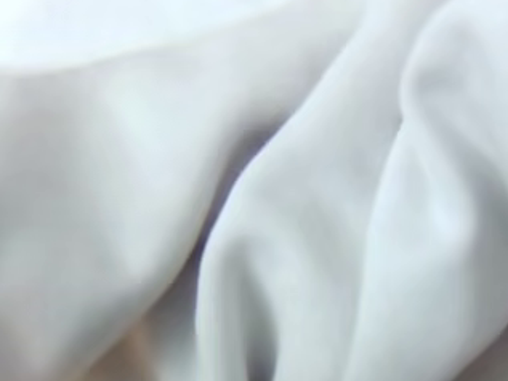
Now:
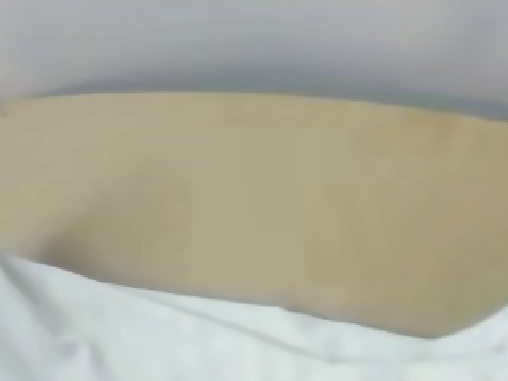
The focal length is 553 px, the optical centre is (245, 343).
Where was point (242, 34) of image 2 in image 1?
out of view
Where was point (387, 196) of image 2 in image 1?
out of view
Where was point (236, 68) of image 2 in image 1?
out of view
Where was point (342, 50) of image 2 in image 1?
out of view
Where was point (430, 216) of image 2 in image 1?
out of view
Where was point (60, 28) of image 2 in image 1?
out of view
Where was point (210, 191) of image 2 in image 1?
out of view
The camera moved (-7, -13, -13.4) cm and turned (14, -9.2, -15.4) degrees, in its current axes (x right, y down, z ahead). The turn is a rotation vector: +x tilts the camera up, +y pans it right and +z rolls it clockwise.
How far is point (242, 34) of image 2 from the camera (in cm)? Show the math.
In image 1: out of view, so can't triangulate
Depth by eye ≈ 43.1 cm
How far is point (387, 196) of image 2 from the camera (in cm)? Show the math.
In image 1: out of view, so can't triangulate
Depth by eye ≈ 37.0 cm
